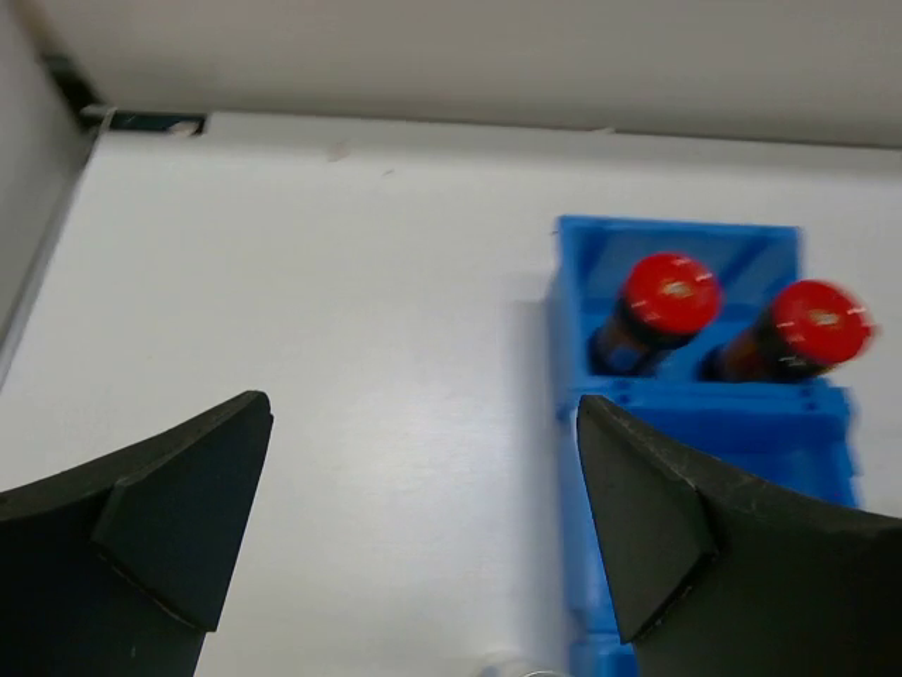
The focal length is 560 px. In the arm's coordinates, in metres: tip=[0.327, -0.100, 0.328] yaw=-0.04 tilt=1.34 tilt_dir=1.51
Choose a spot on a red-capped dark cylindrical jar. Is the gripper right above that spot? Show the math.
Red-capped dark cylindrical jar: pixel (668, 299)
Where the gripper would land: (406, 544)
Error right in the picture ≈ 0.178 m
Error up in the picture ≈ 0.150 m
Picture right, in the arm's axes = (cos(yaw), sin(yaw)) = (cos(-0.04), sin(-0.04)) = (0.999, -0.040)
Picture up, in the arm's axes = (-sin(yaw), cos(yaw)) = (0.040, 0.999)
Move = error right × picture right + error up × picture up = 0.178 × (0.999, -0.040) + 0.150 × (0.040, 0.999) = (0.184, 0.143) m
Goal = tip + move = (0.327, -0.100) + (0.184, 0.143) = (0.511, 0.043) m
Length of the move = √(0.184² + 0.143²) = 0.233 m
Lined up (within 0.02 m)? 0.233 ≥ 0.02, so no
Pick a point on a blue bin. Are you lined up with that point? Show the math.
Blue bin: pixel (778, 430)
Where the gripper would land: (406, 544)
Error right in the picture ≈ 0.279 m
Error up in the picture ≈ 0.075 m
Picture right, in the arm's axes = (cos(yaw), sin(yaw)) = (cos(-0.04), sin(-0.04)) = (0.999, -0.040)
Picture up, in the arm's axes = (-sin(yaw), cos(yaw)) = (0.040, 0.999)
Move = error right × picture right + error up × picture up = 0.279 × (0.999, -0.040) + 0.075 × (0.040, 0.999) = (0.282, 0.064) m
Goal = tip + move = (0.327, -0.100) + (0.282, 0.064) = (0.609, -0.036) m
Length of the move = √(0.282² + 0.064²) = 0.289 m
Lined up (within 0.02 m)? 0.289 ≥ 0.02, so no
